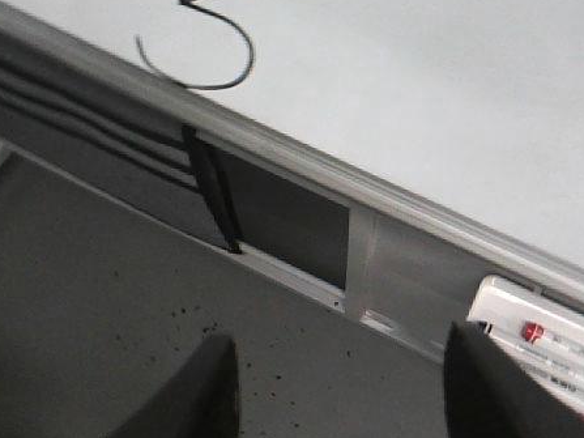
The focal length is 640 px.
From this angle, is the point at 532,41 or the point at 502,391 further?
the point at 532,41

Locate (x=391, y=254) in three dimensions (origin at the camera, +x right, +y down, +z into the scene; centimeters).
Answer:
(8.1, 2.9, 51.7)

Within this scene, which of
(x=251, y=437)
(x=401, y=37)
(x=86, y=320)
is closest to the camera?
(x=401, y=37)

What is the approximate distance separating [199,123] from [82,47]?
0.283 ft

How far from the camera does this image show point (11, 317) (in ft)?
4.001

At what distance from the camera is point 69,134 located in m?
0.626

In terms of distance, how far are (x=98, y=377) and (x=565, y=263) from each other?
1.001m

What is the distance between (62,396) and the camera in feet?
3.802

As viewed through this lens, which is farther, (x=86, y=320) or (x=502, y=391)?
(x=86, y=320)

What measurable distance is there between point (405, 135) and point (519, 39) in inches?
2.95

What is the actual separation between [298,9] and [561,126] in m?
0.140

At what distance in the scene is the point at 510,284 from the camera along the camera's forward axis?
1.509ft

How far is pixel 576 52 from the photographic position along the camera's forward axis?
0.880 feet

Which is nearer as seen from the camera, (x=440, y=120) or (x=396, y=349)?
(x=440, y=120)

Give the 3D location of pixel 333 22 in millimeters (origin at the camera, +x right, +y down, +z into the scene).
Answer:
(21, -97, 313)

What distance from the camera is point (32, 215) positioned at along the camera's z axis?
128.4cm

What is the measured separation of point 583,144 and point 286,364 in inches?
36.21

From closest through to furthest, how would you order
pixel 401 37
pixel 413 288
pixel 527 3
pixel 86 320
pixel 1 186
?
pixel 527 3 → pixel 401 37 → pixel 413 288 → pixel 86 320 → pixel 1 186

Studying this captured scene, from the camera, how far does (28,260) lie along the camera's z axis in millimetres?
1254

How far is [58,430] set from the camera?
113.7 cm

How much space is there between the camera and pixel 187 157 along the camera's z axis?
1.747 ft

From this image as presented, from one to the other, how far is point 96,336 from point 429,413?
0.605 meters

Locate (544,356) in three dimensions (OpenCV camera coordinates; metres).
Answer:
(0.181, 0.099, 0.452)
